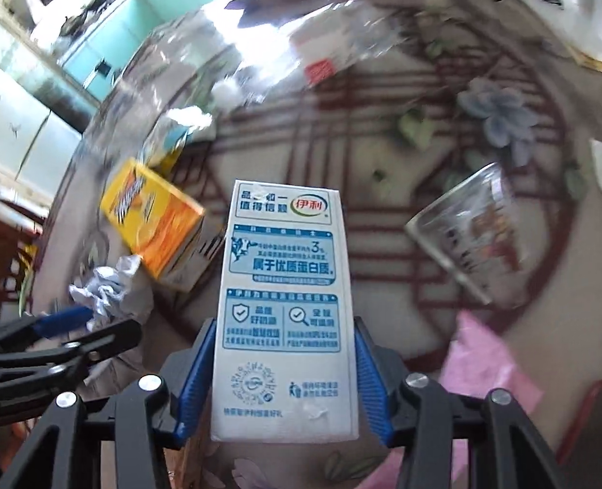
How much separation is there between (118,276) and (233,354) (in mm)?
128

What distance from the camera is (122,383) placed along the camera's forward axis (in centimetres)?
20.2

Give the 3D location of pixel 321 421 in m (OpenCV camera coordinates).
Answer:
(0.008, 0.058, 0.086)

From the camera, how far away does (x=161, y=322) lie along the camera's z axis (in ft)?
0.690

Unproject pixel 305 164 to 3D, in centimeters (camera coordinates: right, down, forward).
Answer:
(0.3, -6.1, 22.1)

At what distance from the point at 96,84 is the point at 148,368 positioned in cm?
222.3

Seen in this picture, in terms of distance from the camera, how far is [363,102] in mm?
227

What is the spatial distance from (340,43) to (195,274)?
8.67 inches

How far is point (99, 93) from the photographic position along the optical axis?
1552mm

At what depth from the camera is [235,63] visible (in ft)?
1.027

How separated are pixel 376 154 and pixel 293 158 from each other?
0.064m

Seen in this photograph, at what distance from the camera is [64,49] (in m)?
1.437

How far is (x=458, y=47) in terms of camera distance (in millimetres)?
221

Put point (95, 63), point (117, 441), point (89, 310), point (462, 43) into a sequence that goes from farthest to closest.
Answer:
point (95, 63) → point (462, 43) → point (89, 310) → point (117, 441)

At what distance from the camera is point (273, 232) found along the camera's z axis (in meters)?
0.117

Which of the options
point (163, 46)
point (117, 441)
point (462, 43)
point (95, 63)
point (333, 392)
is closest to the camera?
point (117, 441)

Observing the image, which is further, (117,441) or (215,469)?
(215,469)

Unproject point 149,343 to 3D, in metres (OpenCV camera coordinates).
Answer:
(-0.121, 0.080, 0.207)

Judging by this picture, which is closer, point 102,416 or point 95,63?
point 102,416

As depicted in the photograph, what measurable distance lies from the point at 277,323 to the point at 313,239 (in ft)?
0.121

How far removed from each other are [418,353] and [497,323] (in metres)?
0.051

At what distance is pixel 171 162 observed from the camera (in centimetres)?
25.7

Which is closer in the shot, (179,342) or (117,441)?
(117,441)
